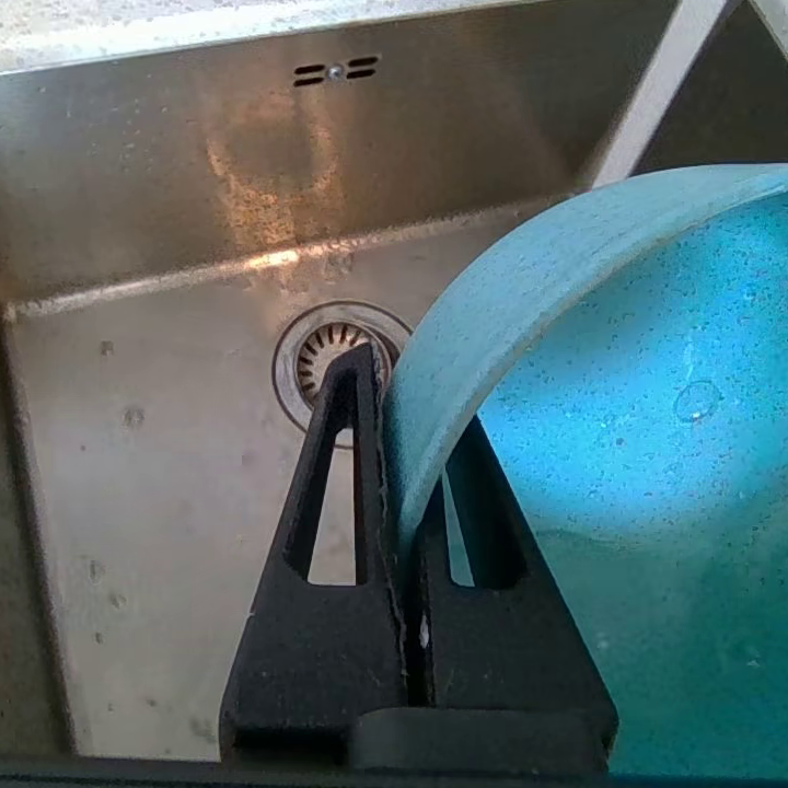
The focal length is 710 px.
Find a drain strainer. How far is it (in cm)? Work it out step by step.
Location: (338, 326)
Edges: (274, 387), (402, 322)
Size in pixels = √((402 - 274)² + (387 - 322)²) = 144 px
Physical size ≈ 10.2 cm
Distance = focal length × physical size / size in pixels = 710 × 10.2 / 144 = 50.3 cm
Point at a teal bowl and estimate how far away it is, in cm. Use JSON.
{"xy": [718, 346], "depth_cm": 14.5}
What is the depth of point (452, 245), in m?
0.52
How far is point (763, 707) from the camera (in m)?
0.14
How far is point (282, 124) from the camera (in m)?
0.39
